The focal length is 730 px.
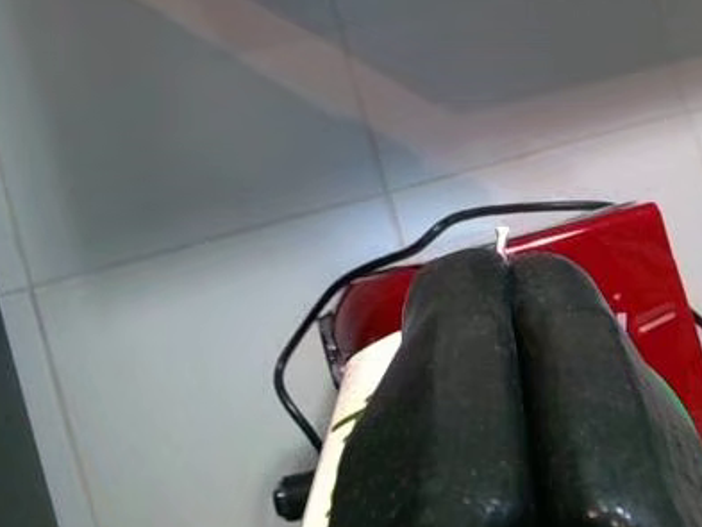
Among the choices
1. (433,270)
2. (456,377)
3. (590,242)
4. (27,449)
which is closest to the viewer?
(456,377)

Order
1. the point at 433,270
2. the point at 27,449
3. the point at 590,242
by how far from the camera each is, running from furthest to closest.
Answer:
1. the point at 27,449
2. the point at 590,242
3. the point at 433,270

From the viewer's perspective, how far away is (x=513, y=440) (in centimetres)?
6.0

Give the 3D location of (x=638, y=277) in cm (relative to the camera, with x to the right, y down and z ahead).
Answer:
(15.9, 0.9, 38.6)

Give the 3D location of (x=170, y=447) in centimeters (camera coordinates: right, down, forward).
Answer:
(-13.5, 14.0, 58.3)

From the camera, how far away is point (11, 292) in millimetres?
584

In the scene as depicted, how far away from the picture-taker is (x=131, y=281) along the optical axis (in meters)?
0.590

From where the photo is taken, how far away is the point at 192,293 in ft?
1.942

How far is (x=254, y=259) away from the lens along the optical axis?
59.7cm

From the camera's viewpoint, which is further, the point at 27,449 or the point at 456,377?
the point at 27,449

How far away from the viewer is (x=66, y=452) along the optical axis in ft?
1.909

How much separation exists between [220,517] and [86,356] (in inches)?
6.29

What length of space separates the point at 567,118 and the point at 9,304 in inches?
18.74

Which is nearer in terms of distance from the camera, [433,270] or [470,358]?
[470,358]

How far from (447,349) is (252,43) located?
1.897 feet

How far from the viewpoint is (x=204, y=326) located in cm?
59.1

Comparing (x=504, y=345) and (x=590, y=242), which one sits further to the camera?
(x=590, y=242)

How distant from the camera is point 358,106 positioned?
61.1 cm

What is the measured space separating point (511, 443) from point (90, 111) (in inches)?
23.38

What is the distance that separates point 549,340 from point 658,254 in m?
0.353

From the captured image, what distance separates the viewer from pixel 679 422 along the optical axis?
61 millimetres

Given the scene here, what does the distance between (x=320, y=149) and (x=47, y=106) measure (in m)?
0.214

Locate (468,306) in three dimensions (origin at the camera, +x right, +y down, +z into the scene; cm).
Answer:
(1.2, 0.4, 7.4)
